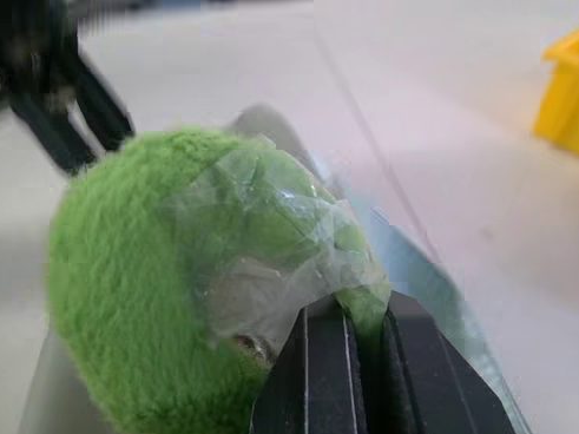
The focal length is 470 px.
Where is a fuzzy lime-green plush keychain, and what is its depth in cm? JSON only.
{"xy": [138, 319], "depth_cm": 8.1}
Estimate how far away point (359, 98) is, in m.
0.476
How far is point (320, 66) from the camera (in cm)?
51.5
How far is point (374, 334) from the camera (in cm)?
8.0
